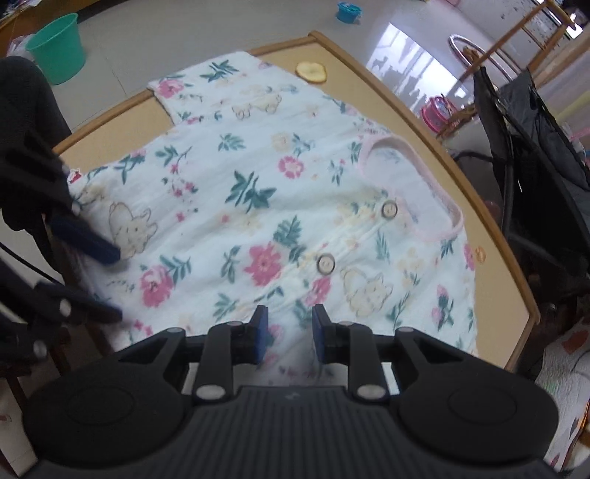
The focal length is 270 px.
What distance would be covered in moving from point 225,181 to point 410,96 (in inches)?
46.75

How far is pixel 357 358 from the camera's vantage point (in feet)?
0.231

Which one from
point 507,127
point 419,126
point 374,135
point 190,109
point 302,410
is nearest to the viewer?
point 302,410

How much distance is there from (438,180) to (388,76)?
1086 millimetres

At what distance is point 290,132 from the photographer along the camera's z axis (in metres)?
0.231

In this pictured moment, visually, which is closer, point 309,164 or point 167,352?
point 167,352

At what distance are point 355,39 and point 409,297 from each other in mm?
1417

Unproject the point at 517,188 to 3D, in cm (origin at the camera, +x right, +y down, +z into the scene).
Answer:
(50.4, -13.0, 44.3)

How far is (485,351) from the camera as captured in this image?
0.739 feet

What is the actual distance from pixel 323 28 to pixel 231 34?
0.488 meters

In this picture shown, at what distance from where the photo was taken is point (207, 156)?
0.668 feet

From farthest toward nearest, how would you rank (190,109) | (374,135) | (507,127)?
1. (507,127)
2. (374,135)
3. (190,109)

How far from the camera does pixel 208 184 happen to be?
0.198 meters

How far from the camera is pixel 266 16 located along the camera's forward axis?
3.299 feet

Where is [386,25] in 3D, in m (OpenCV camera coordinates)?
(0.611, -1.403, 1.233)

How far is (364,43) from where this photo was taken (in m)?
1.088

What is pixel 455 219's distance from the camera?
246mm

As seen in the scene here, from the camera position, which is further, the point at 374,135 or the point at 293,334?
the point at 374,135

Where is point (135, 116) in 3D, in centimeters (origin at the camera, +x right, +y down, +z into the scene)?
(-15.3, -12.8, 21.7)

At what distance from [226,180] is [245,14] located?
136.7 centimetres

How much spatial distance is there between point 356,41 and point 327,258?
1399 mm

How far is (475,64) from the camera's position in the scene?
1097 millimetres
